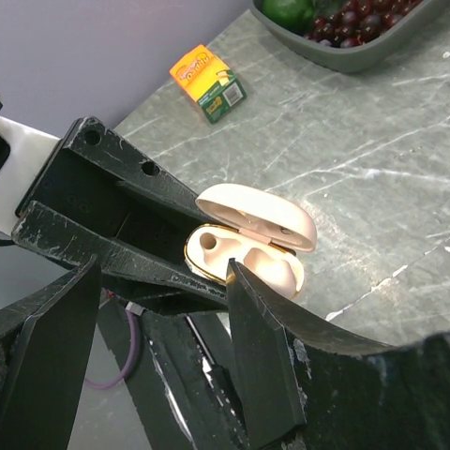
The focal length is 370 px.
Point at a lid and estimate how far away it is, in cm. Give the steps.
Location: (253, 210)
Edges: (202, 192), (316, 235)
Apparent size = √((316 − 202)² + (235 − 192)²) = 122 px
Real size ≈ 4.9 cm
Depth = focal length × real size / apparent size = 370 × 4.9 / 122 = 14.9 cm
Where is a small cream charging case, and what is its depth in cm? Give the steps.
Location: (265, 224)
Edges: (200, 226), (304, 252)
Apparent size = √((304 − 200)² + (252 − 226)²) = 107 px
Real size ≈ 4.6 cm
Depth = focal length × real size / apparent size = 370 × 4.6 / 107 = 15.9 cm
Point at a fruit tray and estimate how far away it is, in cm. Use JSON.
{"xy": [344, 51], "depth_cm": 46.5}
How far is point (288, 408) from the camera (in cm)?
6.7
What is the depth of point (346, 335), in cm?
7.7
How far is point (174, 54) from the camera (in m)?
0.702
